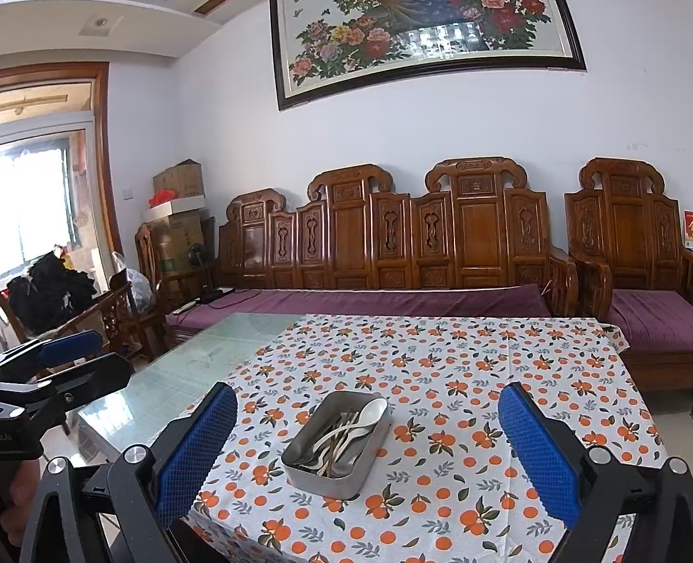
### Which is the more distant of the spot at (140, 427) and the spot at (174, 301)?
spot at (174, 301)

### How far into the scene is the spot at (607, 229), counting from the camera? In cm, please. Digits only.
119

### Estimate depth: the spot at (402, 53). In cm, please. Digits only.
145

